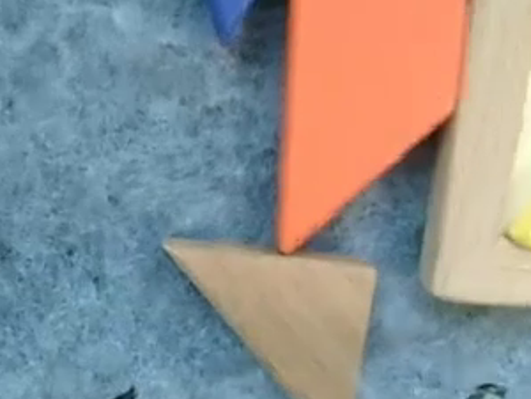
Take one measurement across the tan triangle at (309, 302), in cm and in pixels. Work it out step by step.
True size: about 2.4 cm
Endpoints: (253, 351), (359, 260)
Apparent size = sqrt((359 - 253)^2 + (351 - 260)^2) = 140 px
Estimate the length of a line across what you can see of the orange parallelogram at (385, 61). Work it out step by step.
True size: about 2.5 cm
Endpoints: (286, 56), (460, 66)
Apparent size = sqrt((460 - 286)^2 + (66 - 56)^2) = 174 px
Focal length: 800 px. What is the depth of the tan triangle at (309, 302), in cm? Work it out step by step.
Depth = focal length * true size / apparent size = 800 * 2.4 / 140 = 13.7 cm
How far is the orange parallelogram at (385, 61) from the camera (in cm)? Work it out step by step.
Depth = focal length * true size / apparent size = 800 * 2.5 / 174 = 11.5 cm
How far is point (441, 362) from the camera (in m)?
0.139
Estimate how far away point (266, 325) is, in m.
0.135
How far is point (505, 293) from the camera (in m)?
0.125
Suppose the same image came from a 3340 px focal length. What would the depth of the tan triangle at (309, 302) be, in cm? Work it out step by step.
Depth = focal length * true size / apparent size = 3340 * 2.4 / 140 = 57.3 cm
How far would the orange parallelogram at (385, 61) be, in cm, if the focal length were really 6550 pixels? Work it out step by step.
Depth = focal length * true size / apparent size = 6550 * 2.5 / 174 = 94.1 cm
